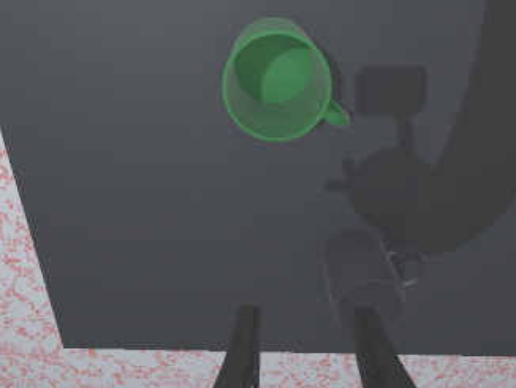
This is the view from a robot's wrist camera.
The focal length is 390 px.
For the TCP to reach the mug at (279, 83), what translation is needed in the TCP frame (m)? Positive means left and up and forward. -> [0.006, 0.008, 0.332]
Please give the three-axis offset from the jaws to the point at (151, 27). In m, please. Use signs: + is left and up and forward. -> [0.130, 0.060, 0.329]
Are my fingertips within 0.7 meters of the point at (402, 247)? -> Yes
